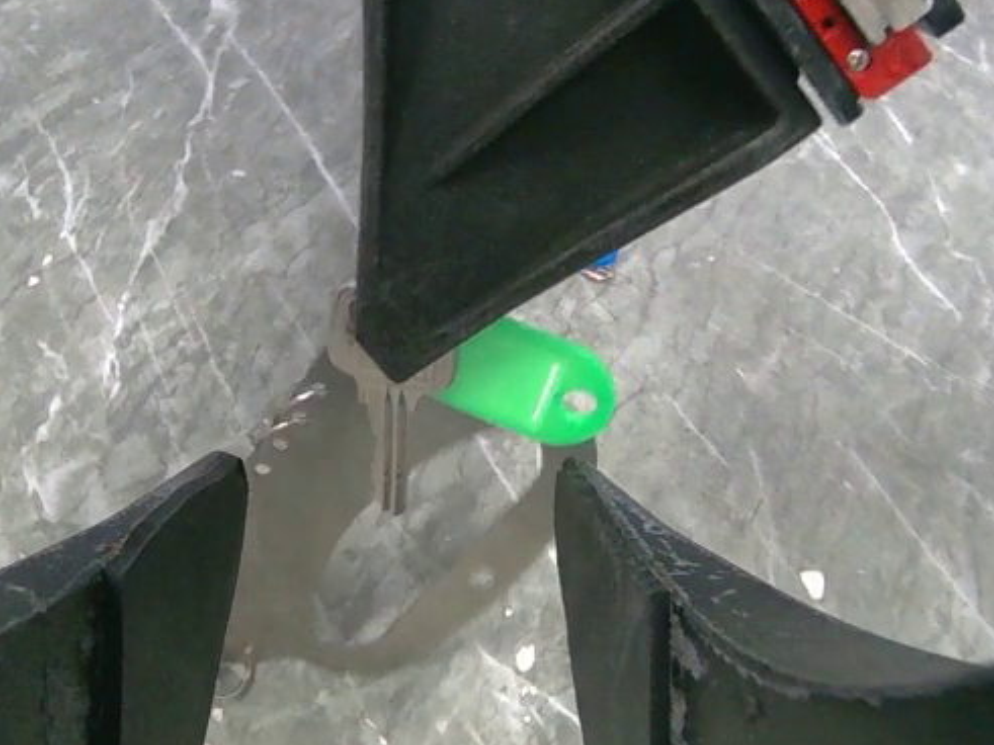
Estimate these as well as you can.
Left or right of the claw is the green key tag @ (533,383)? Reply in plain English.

Horizontally, the green key tag @ (533,383) is offset from the gripper to the right.

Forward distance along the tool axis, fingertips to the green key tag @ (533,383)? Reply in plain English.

The axial distance from the jaws to the green key tag @ (533,383) is 0.013 m.

